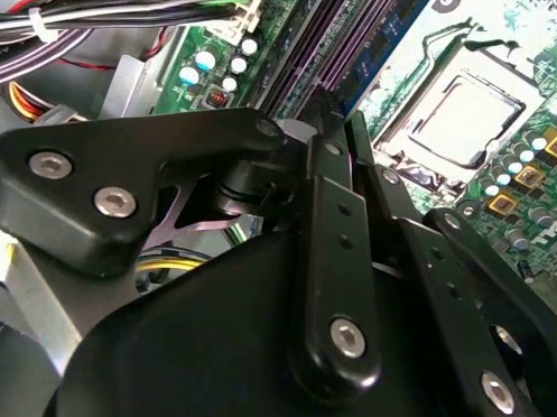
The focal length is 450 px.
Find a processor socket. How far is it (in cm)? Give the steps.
Pixel: (474, 100)
Edges: (422, 166), (506, 61)
Size in the image = sqrt((506 - 422)**2 + (166 - 61)**2) = 134 px
True size ~ 5.6 cm
Distance from the camera = focal length * true size / size in the image = 450 * 5.6 / 134 = 18.8 cm
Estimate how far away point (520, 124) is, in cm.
18.8
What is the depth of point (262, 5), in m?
0.169
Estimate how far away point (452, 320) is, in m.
0.076
